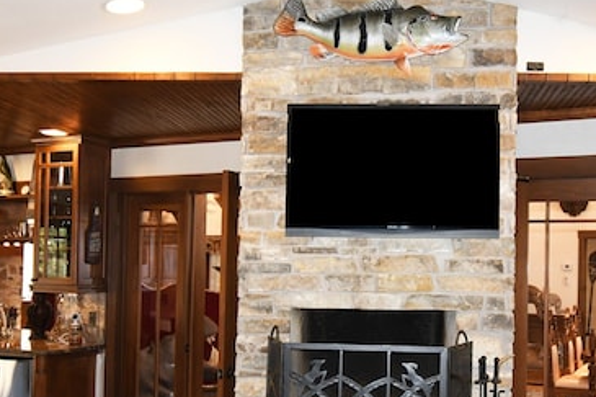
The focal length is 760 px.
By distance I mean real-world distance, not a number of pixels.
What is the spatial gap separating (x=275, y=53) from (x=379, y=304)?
1.23 m

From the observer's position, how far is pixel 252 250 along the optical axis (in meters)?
3.45

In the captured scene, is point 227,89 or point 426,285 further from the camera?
point 227,89

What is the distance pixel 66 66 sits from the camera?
3907 mm

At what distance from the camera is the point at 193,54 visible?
3.75 metres

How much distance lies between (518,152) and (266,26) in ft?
5.49

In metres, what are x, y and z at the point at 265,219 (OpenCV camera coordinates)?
(-0.14, 0.10, 3.44)

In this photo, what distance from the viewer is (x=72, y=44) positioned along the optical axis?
12.8 feet

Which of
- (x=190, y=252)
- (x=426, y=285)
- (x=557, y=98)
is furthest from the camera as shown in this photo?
(x=190, y=252)

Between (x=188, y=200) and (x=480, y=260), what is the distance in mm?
2850

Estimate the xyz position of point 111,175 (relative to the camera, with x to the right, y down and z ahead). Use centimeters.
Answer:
(-138, -16, 587)

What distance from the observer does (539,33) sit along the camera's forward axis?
3.47m

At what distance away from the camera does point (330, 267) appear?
11.0 ft

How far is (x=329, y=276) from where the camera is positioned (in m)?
3.34

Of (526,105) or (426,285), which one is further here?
(526,105)

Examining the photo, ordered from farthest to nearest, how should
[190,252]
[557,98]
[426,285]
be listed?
1. [190,252]
2. [557,98]
3. [426,285]

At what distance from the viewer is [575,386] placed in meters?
4.07

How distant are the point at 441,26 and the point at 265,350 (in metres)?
1.58

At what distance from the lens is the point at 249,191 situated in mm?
3466

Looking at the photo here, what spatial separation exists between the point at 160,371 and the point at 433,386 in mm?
3112

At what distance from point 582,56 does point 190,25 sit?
1.86 metres

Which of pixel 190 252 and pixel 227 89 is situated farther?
pixel 190 252

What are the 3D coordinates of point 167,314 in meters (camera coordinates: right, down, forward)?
(-0.95, 0.86, 5.66)
